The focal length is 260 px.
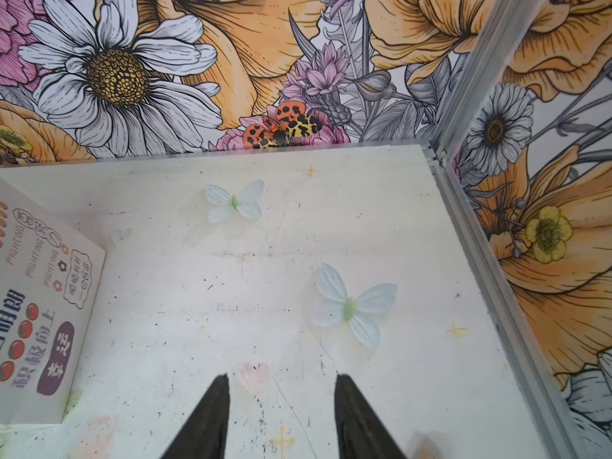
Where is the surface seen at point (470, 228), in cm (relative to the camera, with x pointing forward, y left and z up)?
(43.1, -25.4, -0.1)

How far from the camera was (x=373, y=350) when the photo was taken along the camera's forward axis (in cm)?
30.2

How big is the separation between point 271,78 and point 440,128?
1.057 ft

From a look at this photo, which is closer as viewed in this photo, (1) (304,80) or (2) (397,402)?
(2) (397,402)

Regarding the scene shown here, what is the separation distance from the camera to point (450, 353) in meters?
0.303

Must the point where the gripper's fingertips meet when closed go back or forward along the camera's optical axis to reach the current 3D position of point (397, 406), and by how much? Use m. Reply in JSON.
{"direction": "forward", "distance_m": 0.181}

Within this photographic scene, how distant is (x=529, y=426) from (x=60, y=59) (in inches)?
29.23

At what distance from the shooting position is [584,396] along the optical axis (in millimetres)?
304

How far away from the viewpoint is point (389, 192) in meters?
0.438

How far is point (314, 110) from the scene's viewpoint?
478 mm

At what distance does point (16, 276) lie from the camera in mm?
207

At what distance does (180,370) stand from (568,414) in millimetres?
446

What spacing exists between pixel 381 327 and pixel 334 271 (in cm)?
8.7

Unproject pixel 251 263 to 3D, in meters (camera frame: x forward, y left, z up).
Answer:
(0.360, 0.079, -0.047)

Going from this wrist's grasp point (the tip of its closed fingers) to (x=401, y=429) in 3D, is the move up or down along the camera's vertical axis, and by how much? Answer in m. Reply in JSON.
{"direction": "down", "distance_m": 0.134}

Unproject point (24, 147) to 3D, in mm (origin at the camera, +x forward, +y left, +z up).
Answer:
(478, 573, 157)

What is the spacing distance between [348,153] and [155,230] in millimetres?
357

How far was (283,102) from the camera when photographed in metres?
0.460

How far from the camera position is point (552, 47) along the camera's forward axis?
13.67 inches

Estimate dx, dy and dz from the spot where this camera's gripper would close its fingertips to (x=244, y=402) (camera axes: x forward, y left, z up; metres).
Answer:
(0.176, 0.058, -0.122)

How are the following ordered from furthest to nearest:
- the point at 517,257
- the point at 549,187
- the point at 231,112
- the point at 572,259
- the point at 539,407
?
the point at 231,112 > the point at 517,257 > the point at 549,187 > the point at 572,259 > the point at 539,407

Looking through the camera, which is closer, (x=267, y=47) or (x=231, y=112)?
(x=267, y=47)

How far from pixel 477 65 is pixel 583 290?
31.9 centimetres

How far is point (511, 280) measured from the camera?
1.316 feet

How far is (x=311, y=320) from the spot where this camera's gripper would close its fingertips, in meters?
0.234

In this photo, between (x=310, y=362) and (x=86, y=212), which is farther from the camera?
(x=86, y=212)

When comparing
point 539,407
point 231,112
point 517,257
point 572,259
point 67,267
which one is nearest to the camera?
point 67,267
